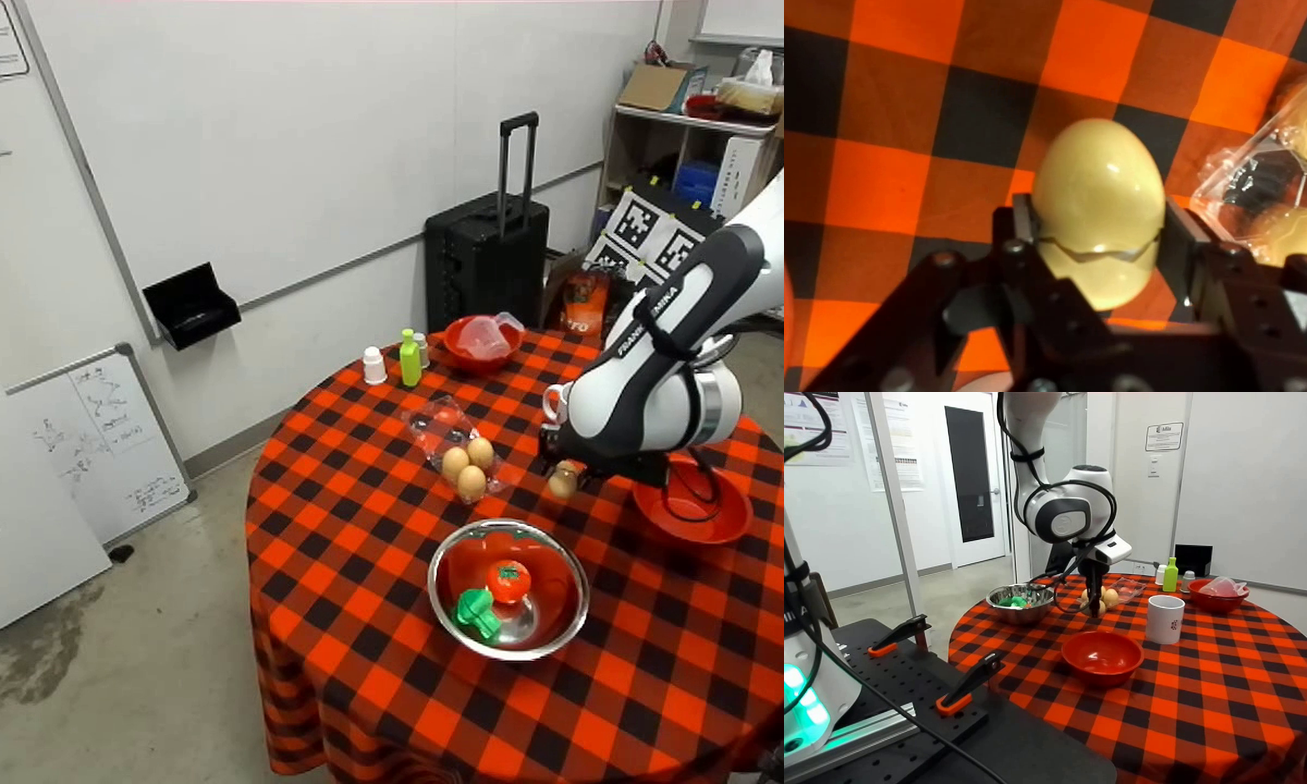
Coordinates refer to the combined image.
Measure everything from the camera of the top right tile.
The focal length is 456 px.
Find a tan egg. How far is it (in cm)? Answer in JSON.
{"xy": [1098, 181], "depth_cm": 14.6}
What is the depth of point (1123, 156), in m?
0.149
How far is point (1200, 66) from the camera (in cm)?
21.7
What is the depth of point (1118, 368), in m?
0.076
